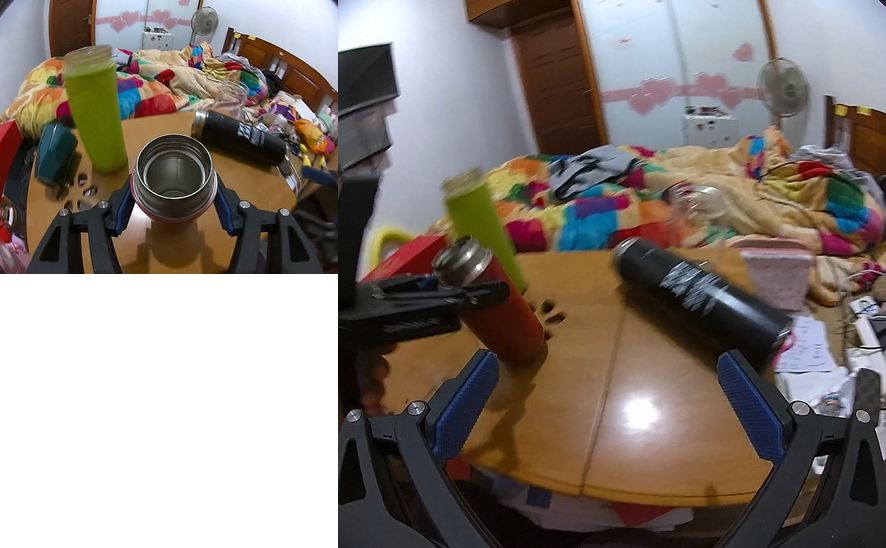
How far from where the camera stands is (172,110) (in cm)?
54.0

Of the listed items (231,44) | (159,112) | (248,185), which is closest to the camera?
(248,185)

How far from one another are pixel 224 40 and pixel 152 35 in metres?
0.853

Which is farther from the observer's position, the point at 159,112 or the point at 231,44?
the point at 231,44

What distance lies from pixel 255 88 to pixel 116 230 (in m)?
0.870

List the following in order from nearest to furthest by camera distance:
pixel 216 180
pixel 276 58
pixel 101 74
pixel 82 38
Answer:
1. pixel 216 180
2. pixel 101 74
3. pixel 276 58
4. pixel 82 38

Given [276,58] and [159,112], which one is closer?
[159,112]

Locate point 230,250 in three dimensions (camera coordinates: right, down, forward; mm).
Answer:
(86, 162, 141)

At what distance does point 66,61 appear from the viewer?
101 millimetres

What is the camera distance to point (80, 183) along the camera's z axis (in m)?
0.193

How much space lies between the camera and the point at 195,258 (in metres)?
0.135

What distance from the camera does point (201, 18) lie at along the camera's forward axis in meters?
1.251

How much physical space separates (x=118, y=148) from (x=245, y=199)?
22.4cm

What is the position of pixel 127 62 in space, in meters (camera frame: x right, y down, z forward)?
(-0.219, -0.393, 0.660)

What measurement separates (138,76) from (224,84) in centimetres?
40.4

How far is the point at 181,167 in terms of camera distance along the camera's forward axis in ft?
0.388

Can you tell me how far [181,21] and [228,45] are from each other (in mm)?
905

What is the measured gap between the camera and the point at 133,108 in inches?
18.93

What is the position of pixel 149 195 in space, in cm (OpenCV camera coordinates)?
(-1.2, 3.5, 8.0)

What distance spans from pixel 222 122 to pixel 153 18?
2109 mm

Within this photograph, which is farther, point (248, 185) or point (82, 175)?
point (248, 185)

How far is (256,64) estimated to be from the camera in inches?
42.69

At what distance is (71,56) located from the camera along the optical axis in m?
0.099
